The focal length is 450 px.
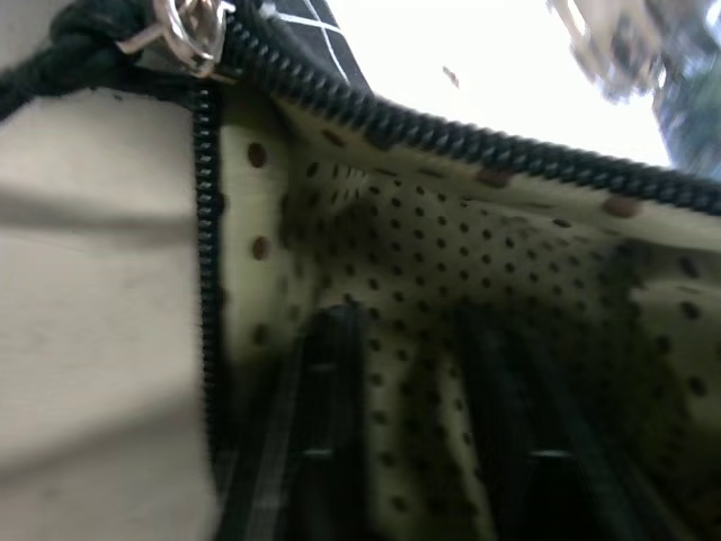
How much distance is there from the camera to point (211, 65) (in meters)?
0.064

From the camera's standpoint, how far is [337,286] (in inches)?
4.34

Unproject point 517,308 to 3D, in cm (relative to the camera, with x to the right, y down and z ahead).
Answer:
(4.1, 1.0, 11.2)

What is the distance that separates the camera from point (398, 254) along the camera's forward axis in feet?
0.375

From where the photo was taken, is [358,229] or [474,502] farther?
[358,229]

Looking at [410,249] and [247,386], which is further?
[410,249]

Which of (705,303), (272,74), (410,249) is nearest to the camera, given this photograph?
(272,74)

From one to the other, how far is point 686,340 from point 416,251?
60 mm

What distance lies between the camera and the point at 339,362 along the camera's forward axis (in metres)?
0.069

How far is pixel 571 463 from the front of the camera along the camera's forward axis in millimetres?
58

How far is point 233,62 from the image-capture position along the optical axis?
0.209 ft

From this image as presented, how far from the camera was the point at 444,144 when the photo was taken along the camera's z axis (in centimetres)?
6.0

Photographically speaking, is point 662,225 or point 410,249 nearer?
point 662,225

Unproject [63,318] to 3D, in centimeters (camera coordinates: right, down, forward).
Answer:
(-6.3, 1.0, 9.6)

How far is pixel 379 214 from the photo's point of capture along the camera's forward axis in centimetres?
11.7

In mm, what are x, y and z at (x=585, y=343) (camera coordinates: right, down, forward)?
(55, 18, 106)

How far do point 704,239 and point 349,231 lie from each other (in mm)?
73

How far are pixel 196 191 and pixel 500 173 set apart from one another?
45mm

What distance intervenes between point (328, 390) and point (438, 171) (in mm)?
37

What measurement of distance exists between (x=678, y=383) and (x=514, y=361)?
41 millimetres

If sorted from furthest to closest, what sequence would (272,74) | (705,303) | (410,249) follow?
(410,249)
(705,303)
(272,74)

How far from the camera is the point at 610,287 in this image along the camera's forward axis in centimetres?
10.5
